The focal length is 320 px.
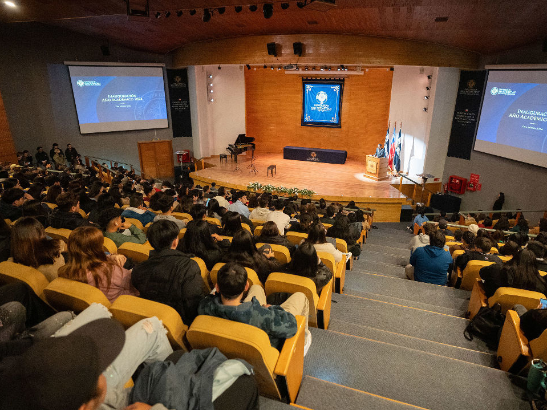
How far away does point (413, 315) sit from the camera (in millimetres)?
3157

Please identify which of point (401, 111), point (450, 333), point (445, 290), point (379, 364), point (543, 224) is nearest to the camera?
point (379, 364)

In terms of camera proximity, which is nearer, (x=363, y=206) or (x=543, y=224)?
(x=543, y=224)

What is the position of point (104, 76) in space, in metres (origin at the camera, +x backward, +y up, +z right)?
(-11.45, 4.40, -5.75)

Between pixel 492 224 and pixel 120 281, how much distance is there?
27.0 ft

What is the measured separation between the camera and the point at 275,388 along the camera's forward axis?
1839mm

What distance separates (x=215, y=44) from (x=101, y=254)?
10.4 meters

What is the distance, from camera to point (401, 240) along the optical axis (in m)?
6.91

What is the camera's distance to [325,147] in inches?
587

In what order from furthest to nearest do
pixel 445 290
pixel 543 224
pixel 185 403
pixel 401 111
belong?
pixel 401 111
pixel 543 224
pixel 445 290
pixel 185 403

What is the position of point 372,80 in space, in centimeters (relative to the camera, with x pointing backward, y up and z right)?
(-1332, 525, 418)

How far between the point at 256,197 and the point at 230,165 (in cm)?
754

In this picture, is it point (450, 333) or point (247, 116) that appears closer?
point (450, 333)

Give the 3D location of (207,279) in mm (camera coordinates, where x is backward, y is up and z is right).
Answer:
(-2672, -610, -533)

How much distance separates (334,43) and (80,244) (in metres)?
9.17

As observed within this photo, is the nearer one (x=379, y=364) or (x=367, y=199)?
(x=379, y=364)

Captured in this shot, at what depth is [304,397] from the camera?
201cm

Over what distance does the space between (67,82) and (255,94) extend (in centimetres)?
743

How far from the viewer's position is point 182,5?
7130 millimetres

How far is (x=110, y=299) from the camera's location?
2.42 meters

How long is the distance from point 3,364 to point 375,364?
2160mm

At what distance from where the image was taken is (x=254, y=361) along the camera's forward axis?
167 cm

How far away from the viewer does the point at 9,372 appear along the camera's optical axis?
0.92 metres
